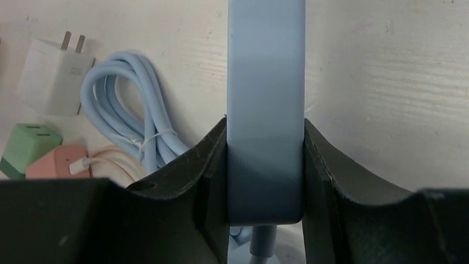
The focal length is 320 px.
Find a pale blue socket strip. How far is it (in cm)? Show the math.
Pixel: (265, 123)
Edge pixels: (228, 54), (304, 55)
Size in the image = √((304 - 228)² + (55 - 54)²) = 76 px
Actual size ≈ 2.5 cm
Distance from the camera = focal length × actual size / size in the image = 320 × 2.5 / 76 = 10.5 cm
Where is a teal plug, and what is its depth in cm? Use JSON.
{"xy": [31, 141], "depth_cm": 28.2}
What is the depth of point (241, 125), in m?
0.108
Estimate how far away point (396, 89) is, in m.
0.175
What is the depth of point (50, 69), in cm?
27.0
